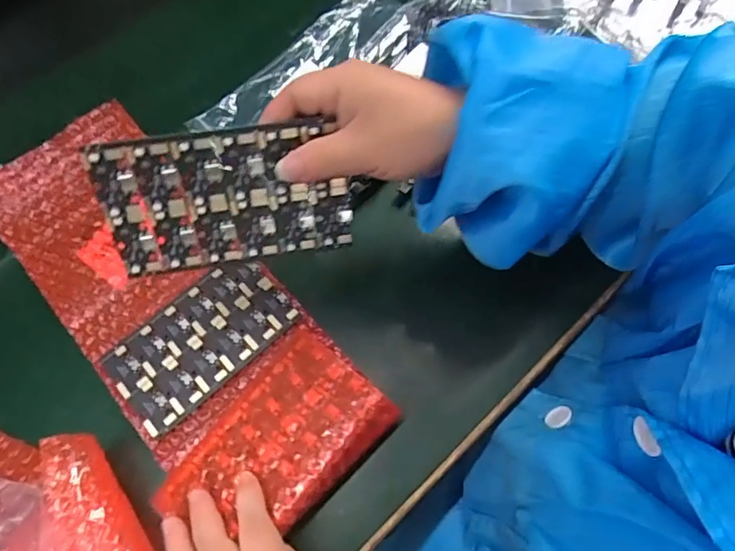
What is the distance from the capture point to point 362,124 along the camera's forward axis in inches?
9.97

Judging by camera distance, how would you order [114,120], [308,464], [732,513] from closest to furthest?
[732,513], [308,464], [114,120]

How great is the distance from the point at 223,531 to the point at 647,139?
32.1 cm

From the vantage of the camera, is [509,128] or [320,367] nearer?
[509,128]

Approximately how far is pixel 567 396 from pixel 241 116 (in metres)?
0.359

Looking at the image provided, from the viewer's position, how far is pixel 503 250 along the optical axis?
28.7 centimetres

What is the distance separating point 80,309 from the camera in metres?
0.392

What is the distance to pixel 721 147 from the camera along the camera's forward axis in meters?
0.247

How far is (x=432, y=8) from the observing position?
0.471m

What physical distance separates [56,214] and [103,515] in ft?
0.815

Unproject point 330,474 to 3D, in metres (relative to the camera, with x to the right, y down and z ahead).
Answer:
(-0.023, 0.125, 0.315)

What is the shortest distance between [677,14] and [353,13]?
0.295 m

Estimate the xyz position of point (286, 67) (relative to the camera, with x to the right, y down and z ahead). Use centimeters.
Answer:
(-7.4, -19.1, 46.2)

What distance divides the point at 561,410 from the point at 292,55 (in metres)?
0.381

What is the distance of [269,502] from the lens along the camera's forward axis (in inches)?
11.92

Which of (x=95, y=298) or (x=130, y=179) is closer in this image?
(x=130, y=179)

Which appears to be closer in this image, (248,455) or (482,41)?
(482,41)

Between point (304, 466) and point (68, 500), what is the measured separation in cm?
14.0

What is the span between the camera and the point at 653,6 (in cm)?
45.9

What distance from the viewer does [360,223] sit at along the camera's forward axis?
0.401 metres

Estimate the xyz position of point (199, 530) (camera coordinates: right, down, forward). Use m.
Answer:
(-0.098, 0.149, 0.293)

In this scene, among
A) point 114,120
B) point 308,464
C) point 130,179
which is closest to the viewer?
point 130,179

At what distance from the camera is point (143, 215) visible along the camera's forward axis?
278 millimetres
